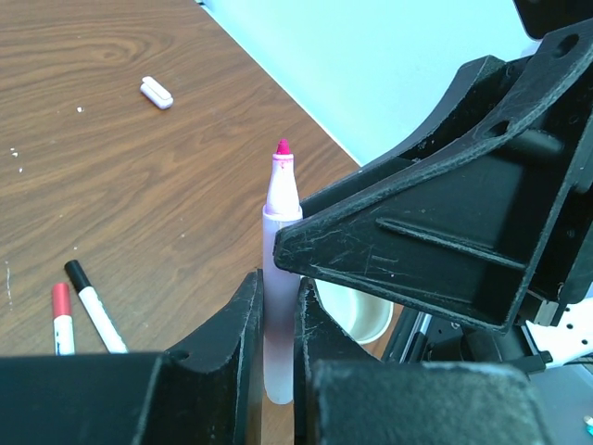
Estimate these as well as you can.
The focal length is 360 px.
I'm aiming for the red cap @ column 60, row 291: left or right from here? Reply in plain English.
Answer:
Relative to the gripper, the red cap @ column 60, row 291 is on the left.
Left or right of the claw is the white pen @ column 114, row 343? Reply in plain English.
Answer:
Horizontally, the white pen @ column 114, row 343 is offset from the gripper to the left.
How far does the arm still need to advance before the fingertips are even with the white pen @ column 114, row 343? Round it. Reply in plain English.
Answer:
The approach-axis offset between the TCP and the white pen @ column 114, row 343 is 5 cm.
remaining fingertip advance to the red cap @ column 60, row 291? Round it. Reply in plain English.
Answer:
The axial distance from the jaws to the red cap @ column 60, row 291 is 8 cm.
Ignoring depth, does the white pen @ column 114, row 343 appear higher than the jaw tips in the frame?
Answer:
No.
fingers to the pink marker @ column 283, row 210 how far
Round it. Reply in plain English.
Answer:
The separation between the fingertips and the pink marker @ column 283, row 210 measures 4 cm.
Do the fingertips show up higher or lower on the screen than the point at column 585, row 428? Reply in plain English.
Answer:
The fingertips are higher in the image.
